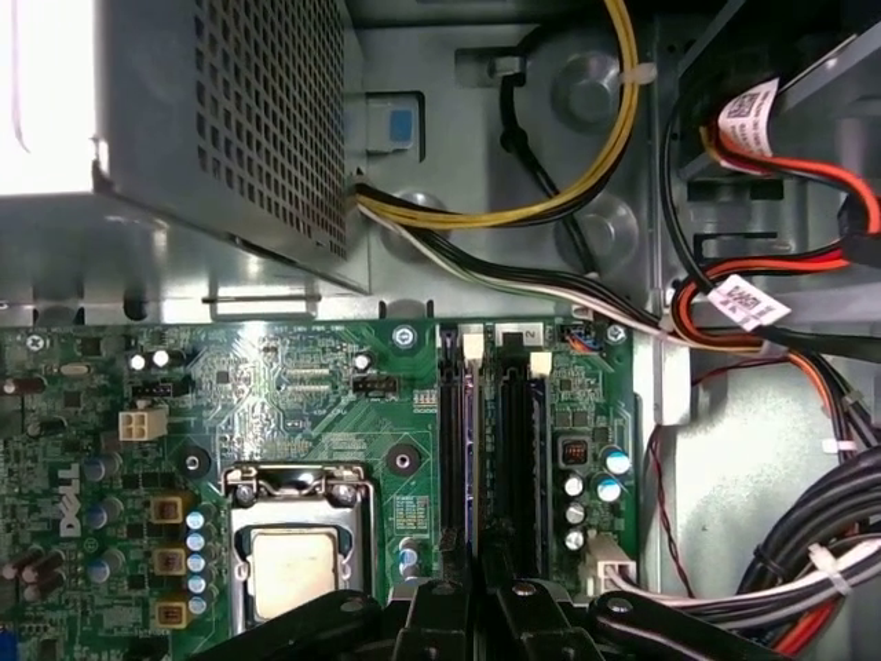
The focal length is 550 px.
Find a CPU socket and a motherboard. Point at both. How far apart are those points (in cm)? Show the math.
CPU socket: at (300, 517), depth: about 18.6 cm
Motherboard: at (207, 478), depth: about 19.2 cm
Gap in the image plane: about 3.7 cm
Depth gap = 19.2 - 18.6 = 0.6 cm
Straight-line distance = sqrt(gap in the image plane^2 + depth gap^2) = sqrt(3.7^2 + 0.6^2) = 3.7 cm
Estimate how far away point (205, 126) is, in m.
0.07
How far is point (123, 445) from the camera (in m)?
0.19
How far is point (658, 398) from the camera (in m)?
0.19
